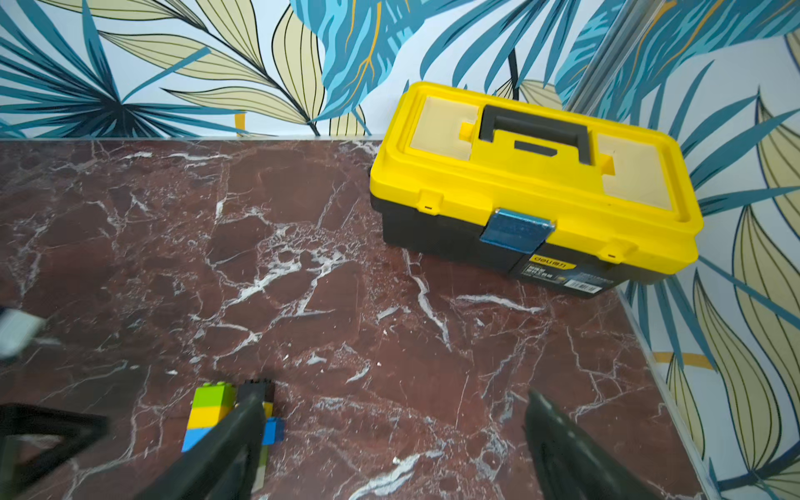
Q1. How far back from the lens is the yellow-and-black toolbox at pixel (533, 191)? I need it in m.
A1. 0.296

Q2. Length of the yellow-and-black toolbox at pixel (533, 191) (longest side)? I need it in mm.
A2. 345

